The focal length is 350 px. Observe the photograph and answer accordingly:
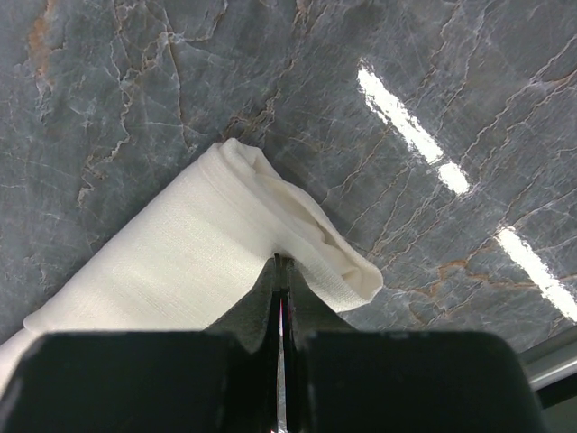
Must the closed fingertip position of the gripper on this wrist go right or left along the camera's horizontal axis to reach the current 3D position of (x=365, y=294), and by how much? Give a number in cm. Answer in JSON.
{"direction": "right", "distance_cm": 3.5}

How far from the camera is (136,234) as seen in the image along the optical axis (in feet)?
0.507

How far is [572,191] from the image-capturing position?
0.151m

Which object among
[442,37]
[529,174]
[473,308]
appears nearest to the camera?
[442,37]

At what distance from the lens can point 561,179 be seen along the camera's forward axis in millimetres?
149

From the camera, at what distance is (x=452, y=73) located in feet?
0.441

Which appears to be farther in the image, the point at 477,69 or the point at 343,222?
the point at 343,222

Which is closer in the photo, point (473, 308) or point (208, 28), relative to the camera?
point (208, 28)

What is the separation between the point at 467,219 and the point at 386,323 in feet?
0.233

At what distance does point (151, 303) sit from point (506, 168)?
17.0 centimetres

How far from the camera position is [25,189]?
0.564 ft

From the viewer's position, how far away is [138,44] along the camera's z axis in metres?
0.138

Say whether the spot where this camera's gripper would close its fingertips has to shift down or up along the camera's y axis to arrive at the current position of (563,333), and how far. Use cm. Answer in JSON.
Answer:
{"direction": "down", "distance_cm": 4.1}

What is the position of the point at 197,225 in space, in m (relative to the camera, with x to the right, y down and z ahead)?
(-0.036, 0.004, 0.144)

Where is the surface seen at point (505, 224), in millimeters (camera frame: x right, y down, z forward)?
(100, 3, 161)

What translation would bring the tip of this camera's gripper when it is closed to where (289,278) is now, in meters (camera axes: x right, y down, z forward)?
(0.003, 0.000, -0.031)

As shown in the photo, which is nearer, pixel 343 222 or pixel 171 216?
pixel 171 216

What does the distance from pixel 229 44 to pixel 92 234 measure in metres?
0.118

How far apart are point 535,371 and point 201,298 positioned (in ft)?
0.631

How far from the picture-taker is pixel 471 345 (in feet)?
0.110

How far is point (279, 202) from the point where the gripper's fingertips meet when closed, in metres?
0.029

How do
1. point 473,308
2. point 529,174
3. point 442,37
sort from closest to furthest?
point 442,37 → point 529,174 → point 473,308

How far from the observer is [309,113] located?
0.145 meters

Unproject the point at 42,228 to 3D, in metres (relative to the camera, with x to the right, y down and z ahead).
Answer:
(-0.127, 0.006, 0.182)

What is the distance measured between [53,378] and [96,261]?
0.151 meters

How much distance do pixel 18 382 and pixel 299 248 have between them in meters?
0.111

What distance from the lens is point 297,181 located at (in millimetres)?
159
